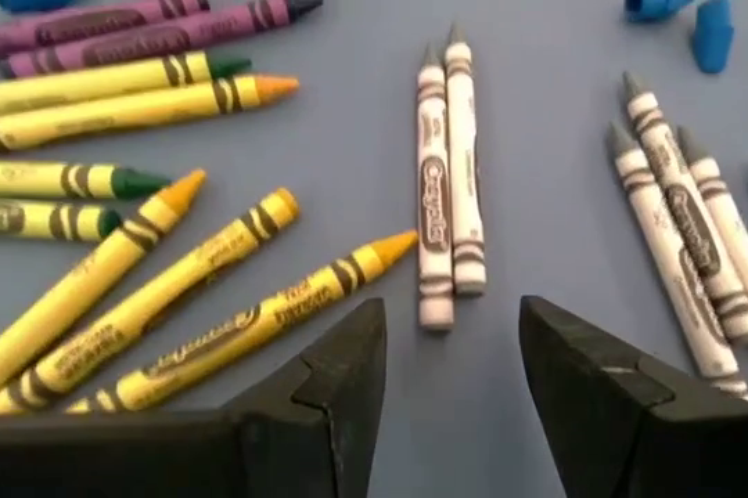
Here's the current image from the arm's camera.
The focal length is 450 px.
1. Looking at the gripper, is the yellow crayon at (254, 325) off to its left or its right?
left
